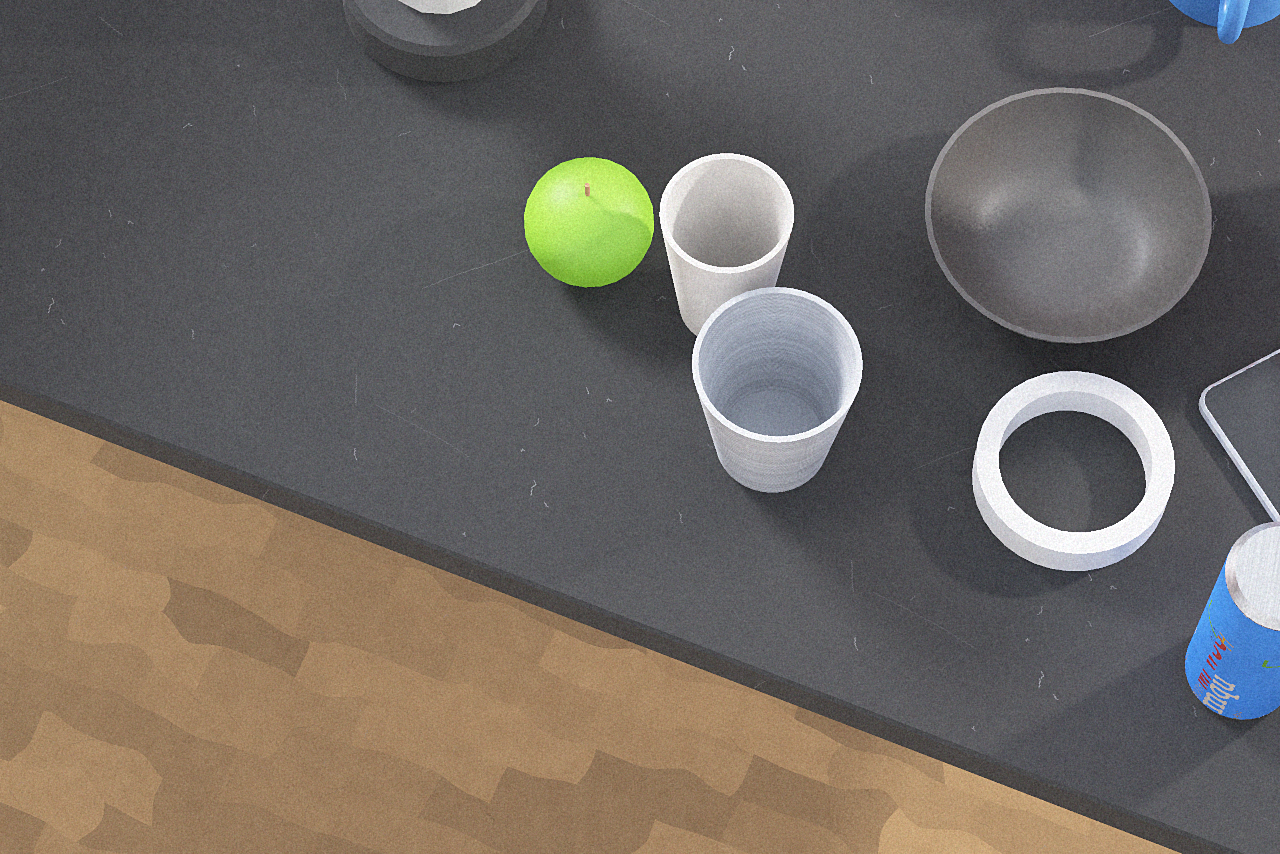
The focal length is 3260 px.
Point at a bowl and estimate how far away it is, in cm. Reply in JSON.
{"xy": [1068, 215], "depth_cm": 168.4}
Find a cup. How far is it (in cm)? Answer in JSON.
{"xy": [775, 384], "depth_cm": 164.1}
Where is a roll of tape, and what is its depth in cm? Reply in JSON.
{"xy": [1090, 401], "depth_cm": 163.1}
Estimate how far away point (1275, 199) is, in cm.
169.1
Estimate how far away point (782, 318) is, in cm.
158.8
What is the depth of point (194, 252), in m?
1.684
